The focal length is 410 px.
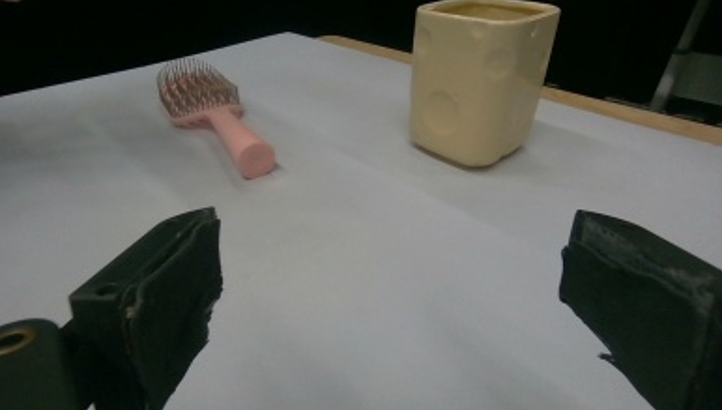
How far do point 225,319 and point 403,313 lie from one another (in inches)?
3.58

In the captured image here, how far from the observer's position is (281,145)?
36.0 cm

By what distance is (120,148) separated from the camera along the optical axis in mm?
358

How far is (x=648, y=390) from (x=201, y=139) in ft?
1.22

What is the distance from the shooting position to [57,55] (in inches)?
39.56

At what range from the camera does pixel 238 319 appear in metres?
0.20

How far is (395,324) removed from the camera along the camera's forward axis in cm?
20.2

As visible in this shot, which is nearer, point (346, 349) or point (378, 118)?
point (346, 349)

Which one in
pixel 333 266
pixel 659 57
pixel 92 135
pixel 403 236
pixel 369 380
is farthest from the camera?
pixel 659 57

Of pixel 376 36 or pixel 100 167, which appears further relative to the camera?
pixel 376 36

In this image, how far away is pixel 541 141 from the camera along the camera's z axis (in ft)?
1.19

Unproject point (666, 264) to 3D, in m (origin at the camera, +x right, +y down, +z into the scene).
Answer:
(0.049, 0.010, 0.066)

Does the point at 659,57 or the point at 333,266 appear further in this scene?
the point at 659,57

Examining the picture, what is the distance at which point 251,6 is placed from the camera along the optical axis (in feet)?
4.48

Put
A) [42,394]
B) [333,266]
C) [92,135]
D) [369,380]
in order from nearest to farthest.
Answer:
1. [42,394]
2. [369,380]
3. [333,266]
4. [92,135]

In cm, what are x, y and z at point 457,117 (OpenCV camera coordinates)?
(7.0, -6.4, 29.9)

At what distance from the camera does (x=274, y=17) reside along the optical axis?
1.44 meters

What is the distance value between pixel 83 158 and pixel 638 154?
0.47 m

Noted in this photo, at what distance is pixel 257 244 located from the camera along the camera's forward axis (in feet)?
0.82

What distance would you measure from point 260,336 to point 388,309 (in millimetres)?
65

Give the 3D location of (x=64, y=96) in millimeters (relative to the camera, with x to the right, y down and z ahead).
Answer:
(-349, -128, 466)

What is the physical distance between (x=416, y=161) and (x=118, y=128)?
11.51 inches

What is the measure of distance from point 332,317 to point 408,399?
0.181 ft
